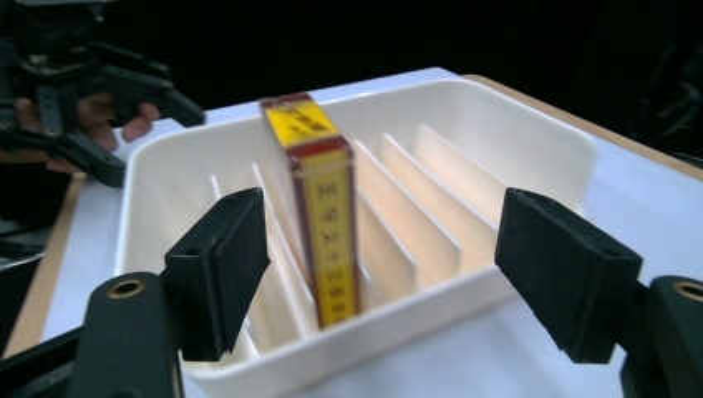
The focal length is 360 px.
Is the point at column 609, row 305 more distant from the camera than 1 inch? (yes/no)
yes
Where in the image do you see any box, and how far from the camera (in inches)?
column 320, row 206, 5.3 inches
What's the 3D distance the point at column 539, row 136 to the point at column 262, row 330? [inches] Number only.
7.9
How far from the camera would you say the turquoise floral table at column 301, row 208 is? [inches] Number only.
not found
